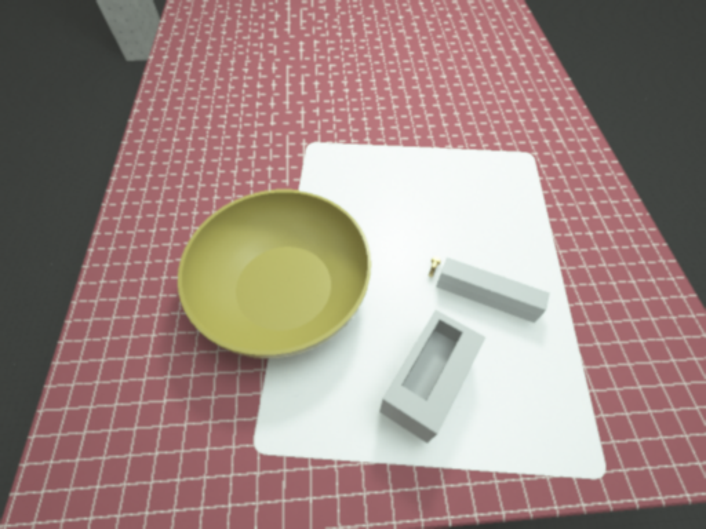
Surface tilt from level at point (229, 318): 35°
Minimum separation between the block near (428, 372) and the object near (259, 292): 6.8 cm
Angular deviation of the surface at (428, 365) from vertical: 90°
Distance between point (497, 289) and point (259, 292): 27.9 cm
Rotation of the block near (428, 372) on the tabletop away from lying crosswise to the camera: 57°
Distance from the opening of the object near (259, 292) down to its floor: 5.7 cm
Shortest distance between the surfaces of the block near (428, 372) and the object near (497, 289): 5.9 cm
